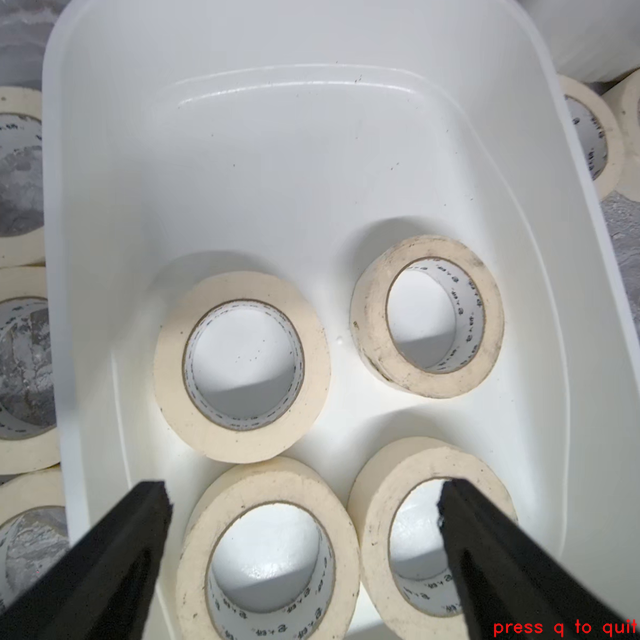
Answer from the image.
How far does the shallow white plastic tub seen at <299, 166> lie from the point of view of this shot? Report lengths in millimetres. I'd say 301mm.
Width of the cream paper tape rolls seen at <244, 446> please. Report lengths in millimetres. Approximately 115mm.
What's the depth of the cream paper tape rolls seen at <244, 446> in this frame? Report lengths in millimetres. It's roughly 229mm from the lens.
